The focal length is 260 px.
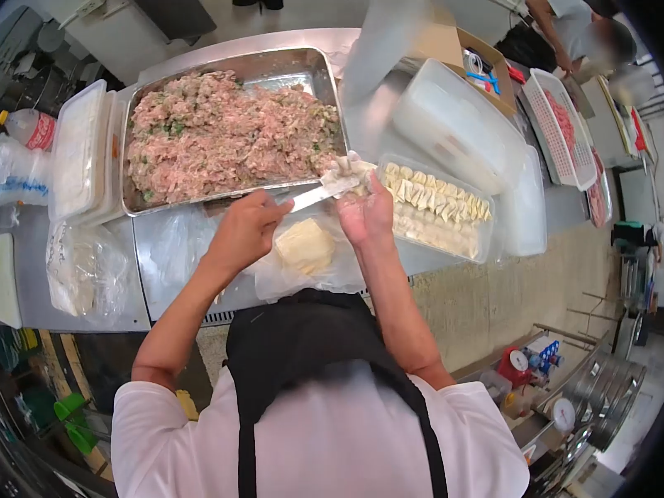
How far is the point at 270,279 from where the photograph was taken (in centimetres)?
46.3

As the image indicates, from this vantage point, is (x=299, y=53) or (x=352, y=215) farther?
(x=299, y=53)

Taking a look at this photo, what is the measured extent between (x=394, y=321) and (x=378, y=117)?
483mm

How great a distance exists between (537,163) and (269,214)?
78.6cm

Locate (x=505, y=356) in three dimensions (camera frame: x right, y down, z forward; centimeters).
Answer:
(126.0, 76.0, 139.1)

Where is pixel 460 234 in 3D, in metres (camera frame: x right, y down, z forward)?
(0.301, -0.033, 0.540)

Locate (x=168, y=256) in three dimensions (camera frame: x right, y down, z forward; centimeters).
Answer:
(-34.8, 1.7, 46.3)

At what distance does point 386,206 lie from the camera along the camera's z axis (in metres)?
0.339

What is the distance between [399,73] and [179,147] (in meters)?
0.576

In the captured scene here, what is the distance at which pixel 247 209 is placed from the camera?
29.6 centimetres

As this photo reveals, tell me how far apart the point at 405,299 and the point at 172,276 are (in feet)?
1.510

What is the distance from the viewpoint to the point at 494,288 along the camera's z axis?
67.02 inches

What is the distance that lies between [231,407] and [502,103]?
93.8 cm

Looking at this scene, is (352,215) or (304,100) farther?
(304,100)

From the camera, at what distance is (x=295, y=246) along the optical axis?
0.476 meters

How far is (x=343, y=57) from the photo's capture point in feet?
1.612

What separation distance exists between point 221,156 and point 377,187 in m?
0.290

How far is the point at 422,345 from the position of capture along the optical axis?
1.156ft

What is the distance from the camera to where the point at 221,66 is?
0.426 meters

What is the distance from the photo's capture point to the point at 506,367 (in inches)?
53.55
